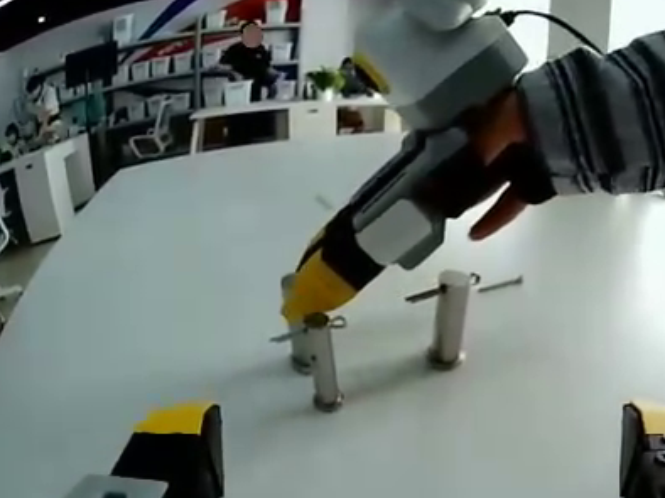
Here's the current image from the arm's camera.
Kindly provide the distance between the surface at column 557, row 139 and the surface at column 181, row 321. In metres, please. Number only. Answer: 0.294
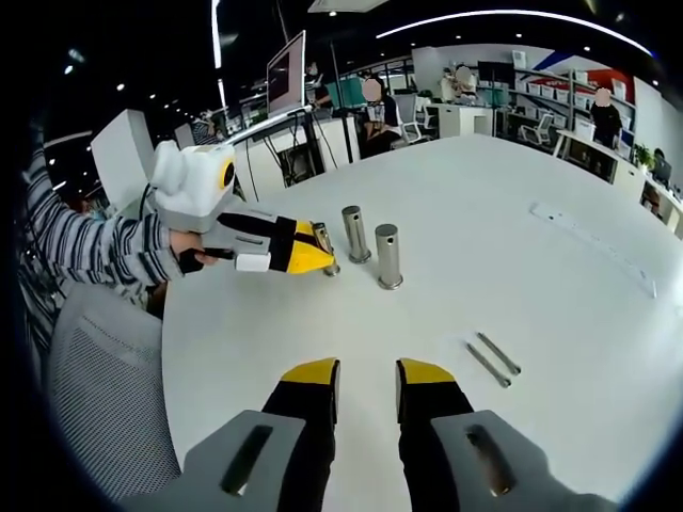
Kindly provide the distance between the surface at column 202, row 234 and the surface at column 390, row 298. In metres, please. Number only. Answer: 0.182
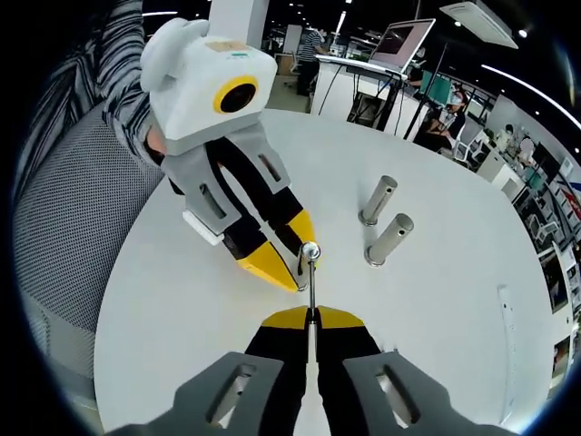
Kindly provide the distance between the surface at column 251, row 253 and the surface at column 384, row 148. In metres, please. Number only. Answer: 0.387
